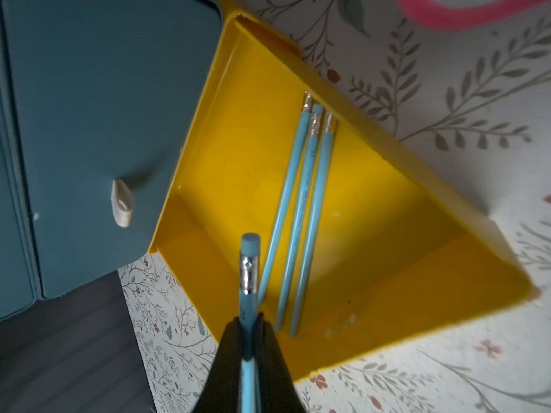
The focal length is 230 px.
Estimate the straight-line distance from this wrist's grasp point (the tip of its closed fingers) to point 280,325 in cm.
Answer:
13.8

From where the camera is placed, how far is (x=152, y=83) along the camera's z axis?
0.305 ft

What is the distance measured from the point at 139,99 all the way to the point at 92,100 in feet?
0.06

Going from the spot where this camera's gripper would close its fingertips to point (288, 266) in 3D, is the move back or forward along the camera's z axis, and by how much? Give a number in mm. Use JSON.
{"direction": "forward", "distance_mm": 103}

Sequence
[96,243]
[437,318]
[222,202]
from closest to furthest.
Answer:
1. [437,318]
2. [96,243]
3. [222,202]

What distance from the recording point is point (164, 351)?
0.42 metres

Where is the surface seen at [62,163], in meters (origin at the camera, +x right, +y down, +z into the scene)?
(-0.091, -0.017, 0.089)

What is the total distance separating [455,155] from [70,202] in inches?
7.76

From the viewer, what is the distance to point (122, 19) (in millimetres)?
71

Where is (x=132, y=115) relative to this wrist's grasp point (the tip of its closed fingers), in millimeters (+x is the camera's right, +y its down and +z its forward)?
(-54, -87, 1)

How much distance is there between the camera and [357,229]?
0.548 ft

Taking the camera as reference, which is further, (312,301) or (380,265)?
(312,301)

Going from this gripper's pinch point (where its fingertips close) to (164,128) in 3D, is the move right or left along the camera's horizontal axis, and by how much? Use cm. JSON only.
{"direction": "left", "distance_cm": 4.8}

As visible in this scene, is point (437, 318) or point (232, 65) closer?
point (437, 318)

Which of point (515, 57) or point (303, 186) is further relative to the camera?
point (303, 186)

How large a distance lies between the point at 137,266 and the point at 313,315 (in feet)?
1.15

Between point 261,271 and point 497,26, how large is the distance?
0.20m

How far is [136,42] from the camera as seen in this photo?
0.08 meters

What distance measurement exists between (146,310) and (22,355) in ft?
0.76

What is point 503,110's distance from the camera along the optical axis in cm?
11.7

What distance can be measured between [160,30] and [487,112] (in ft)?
0.49

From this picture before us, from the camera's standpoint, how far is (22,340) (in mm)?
382

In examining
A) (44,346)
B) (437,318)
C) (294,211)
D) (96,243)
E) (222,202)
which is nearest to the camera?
(437,318)

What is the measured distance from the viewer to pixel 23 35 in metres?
0.06

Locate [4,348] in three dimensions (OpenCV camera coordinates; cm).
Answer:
(-48.0, 23.6, 36.3)

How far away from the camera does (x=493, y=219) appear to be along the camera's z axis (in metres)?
0.13

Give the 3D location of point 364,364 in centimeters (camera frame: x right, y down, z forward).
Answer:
(6.8, 11.4, 18.9)
